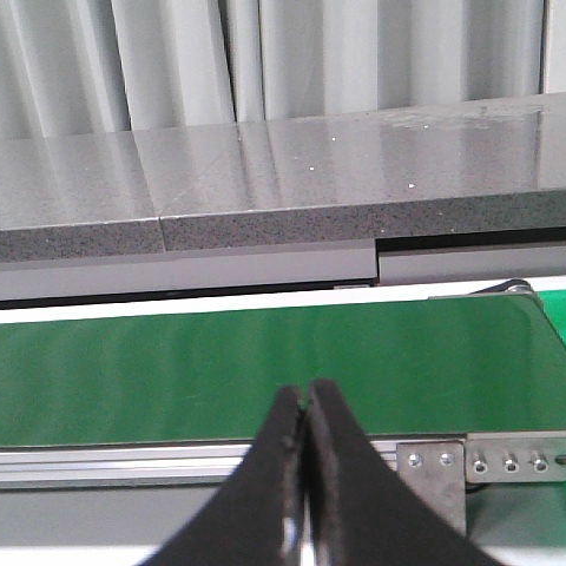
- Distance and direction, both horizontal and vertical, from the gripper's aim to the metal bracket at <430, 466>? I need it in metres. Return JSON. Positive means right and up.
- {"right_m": 0.062, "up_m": -0.127}
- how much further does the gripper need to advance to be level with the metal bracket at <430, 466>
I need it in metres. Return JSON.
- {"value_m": 0.145}
